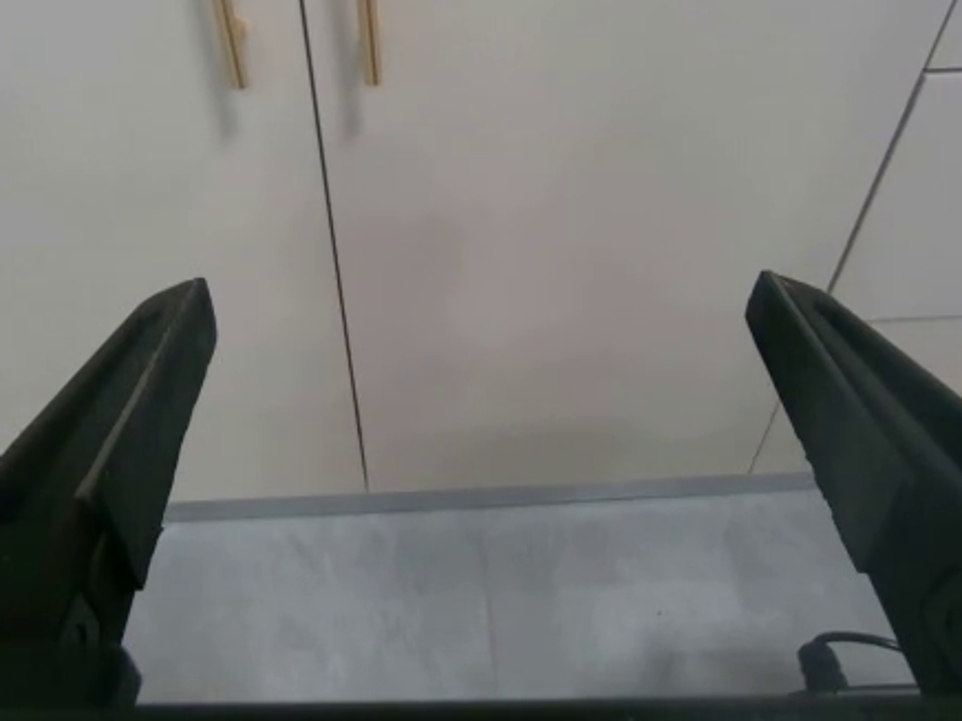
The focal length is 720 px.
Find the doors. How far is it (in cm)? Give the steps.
Location: (614, 190)
Edge pixels: (345, 208), (854, 208)
Size in the image = 854 - 345 = 509 px
True size ~ 38.0 cm
Depth = focal length * true size / size in the image = 720 * 38.0 / 509 = 53.8 cm
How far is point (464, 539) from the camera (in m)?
0.798
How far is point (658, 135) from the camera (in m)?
0.485
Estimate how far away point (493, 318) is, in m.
0.588
